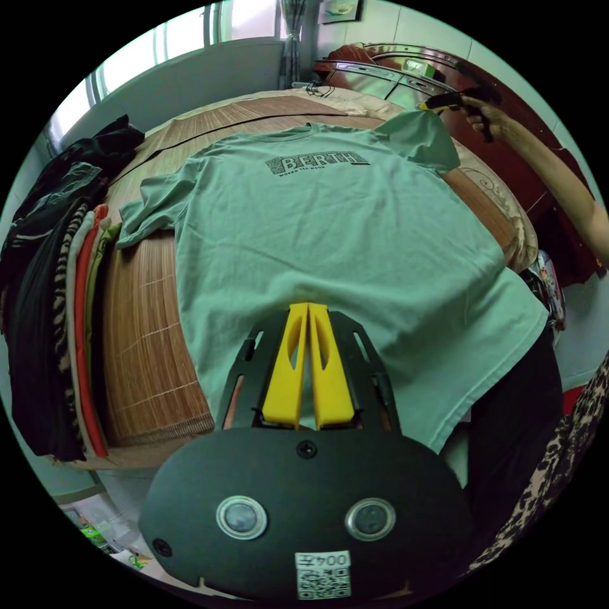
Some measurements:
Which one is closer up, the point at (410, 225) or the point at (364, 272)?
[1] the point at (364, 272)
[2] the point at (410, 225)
1
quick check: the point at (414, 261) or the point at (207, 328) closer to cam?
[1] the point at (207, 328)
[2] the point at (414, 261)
1
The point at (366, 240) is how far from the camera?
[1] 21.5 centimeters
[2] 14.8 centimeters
1
